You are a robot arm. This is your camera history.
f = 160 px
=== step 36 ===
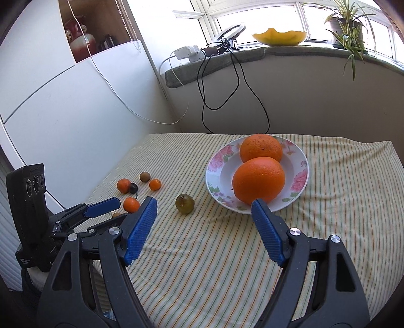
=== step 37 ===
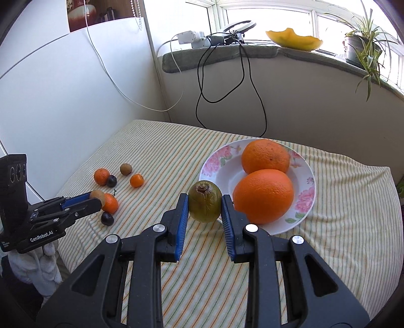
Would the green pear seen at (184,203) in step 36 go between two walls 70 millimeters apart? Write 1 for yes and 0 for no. 1
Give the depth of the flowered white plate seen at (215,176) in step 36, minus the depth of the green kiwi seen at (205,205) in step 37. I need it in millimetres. 161 millimeters
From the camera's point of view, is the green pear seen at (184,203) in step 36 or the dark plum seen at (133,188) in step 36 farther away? the dark plum
